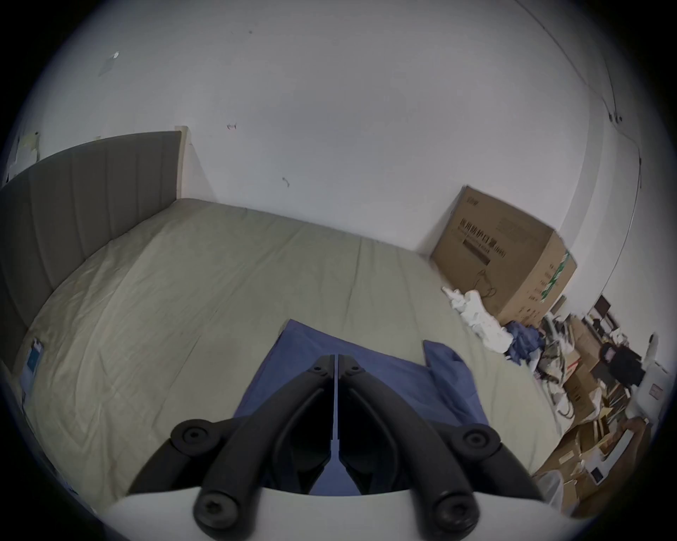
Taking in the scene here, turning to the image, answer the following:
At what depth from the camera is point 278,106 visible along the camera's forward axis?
0.672m

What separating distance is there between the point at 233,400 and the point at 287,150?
3.095ft

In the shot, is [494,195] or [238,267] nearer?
[238,267]

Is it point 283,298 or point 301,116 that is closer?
point 283,298

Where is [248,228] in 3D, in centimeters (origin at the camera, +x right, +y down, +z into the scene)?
(-35.3, -16.8, 72.7)

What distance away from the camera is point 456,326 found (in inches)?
23.96

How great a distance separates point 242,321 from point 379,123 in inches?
37.68

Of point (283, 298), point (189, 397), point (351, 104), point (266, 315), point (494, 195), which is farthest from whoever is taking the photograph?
point (494, 195)

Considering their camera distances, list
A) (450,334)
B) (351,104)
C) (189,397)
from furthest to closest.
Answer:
(351,104), (450,334), (189,397)

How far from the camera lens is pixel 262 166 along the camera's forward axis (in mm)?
824

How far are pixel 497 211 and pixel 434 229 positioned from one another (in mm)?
410

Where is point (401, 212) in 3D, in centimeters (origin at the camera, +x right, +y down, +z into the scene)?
(33.6, -31.5, 101.5)

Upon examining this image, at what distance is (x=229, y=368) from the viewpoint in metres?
0.290

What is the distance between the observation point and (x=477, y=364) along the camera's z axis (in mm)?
474

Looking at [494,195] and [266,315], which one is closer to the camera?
[266,315]

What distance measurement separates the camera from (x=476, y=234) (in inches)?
32.61

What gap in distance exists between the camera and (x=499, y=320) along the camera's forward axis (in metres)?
0.645

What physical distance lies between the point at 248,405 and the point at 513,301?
2.971 ft

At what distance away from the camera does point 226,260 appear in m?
0.525

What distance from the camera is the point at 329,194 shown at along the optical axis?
93.5cm

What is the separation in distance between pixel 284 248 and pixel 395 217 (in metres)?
0.637

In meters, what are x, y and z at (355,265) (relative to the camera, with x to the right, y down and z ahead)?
(0.063, -0.023, 0.743)

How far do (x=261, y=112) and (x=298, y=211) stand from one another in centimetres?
53.2
